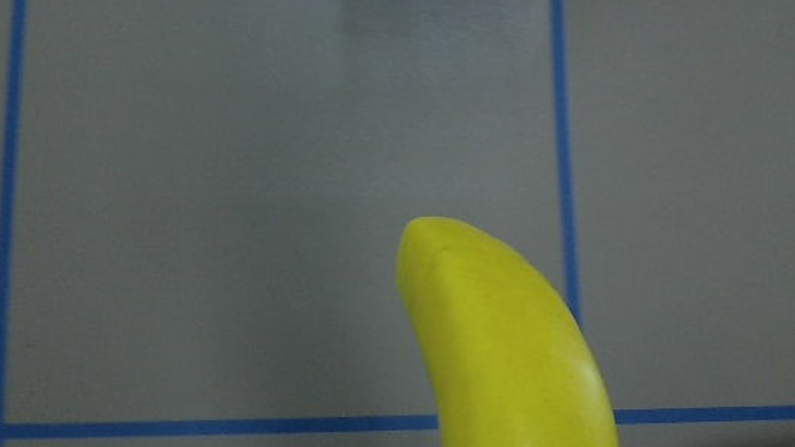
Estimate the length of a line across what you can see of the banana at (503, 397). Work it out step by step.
Physical size ≈ 3.6 cm
Edge pixels: (438, 410), (601, 380)
Size in pixels = √((601 - 438)² + (410 - 380)²) = 166 px
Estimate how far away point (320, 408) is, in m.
0.480
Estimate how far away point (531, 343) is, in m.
0.148
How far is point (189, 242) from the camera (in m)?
0.489
